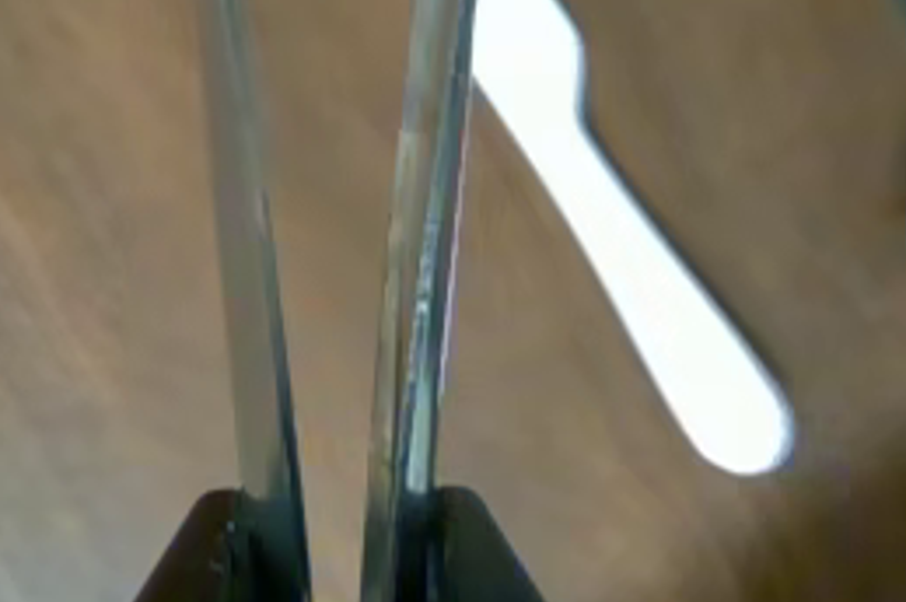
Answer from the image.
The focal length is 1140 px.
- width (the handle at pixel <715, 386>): 0.02 metres.
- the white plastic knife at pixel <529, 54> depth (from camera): 0.24 metres.
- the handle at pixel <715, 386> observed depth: 0.26 metres.
